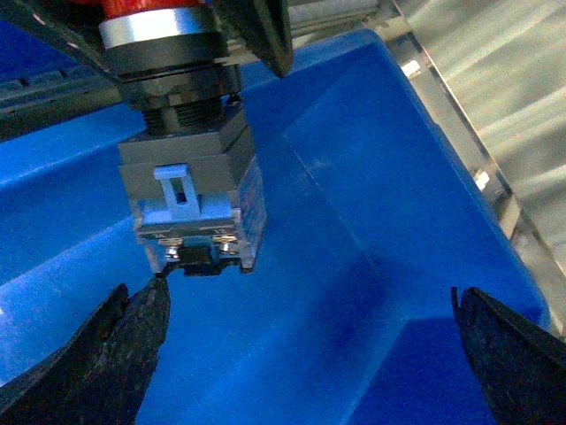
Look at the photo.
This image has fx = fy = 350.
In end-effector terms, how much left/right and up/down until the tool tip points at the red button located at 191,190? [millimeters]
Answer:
left by 31; up by 31
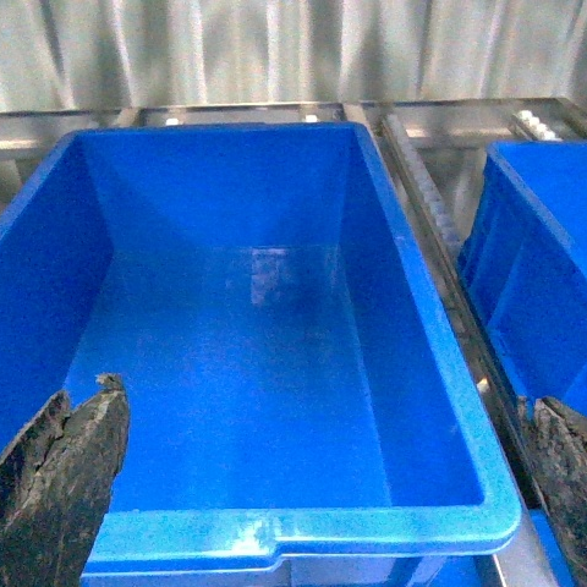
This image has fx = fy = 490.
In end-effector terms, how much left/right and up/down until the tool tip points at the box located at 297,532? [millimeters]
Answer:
left by 3; down by 126
